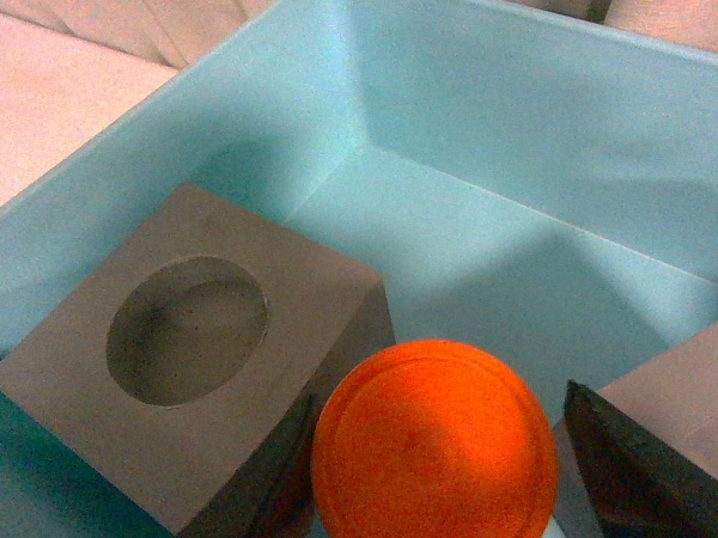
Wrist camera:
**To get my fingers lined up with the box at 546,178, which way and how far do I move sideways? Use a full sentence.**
The left-right offset of the box at 546,178 with respect to the end effector is 7.6 centimeters to the right.

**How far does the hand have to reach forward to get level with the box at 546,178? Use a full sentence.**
Counting only the direction the gripper points, the box at 546,178 is ahead of the jaw tips by 17.0 centimeters.

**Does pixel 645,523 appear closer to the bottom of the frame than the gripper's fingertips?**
Yes.

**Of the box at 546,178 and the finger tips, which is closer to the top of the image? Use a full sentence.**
The box at 546,178 is closer to the top edge than the finger tips.

